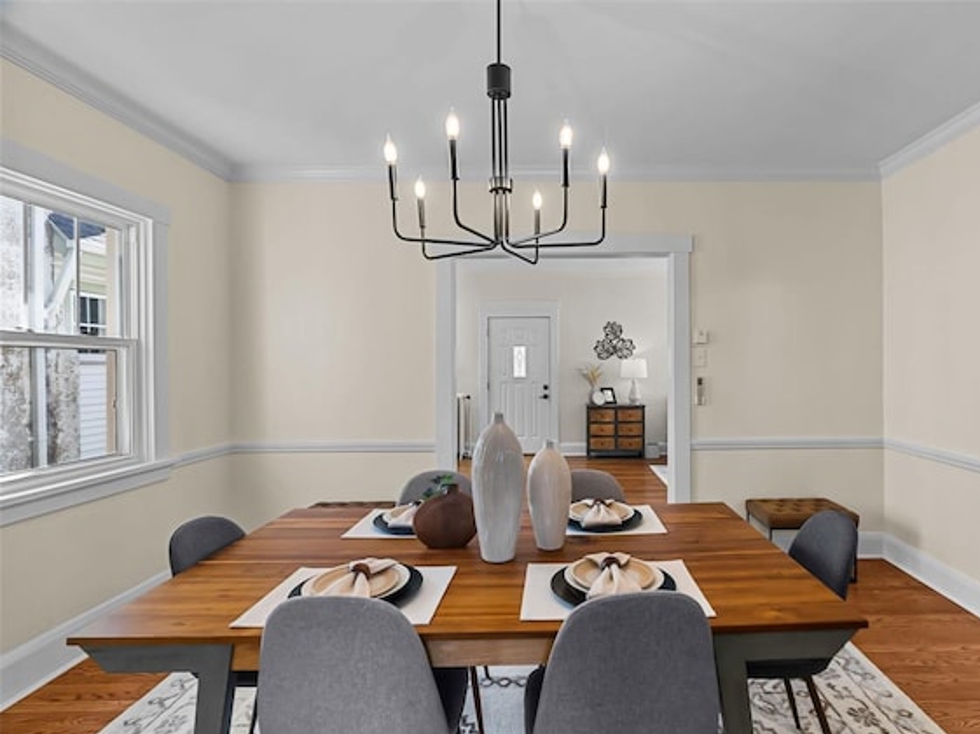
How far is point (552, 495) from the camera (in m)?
1.820
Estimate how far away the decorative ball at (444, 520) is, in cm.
186.2
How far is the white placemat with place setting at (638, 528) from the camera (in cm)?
208.4
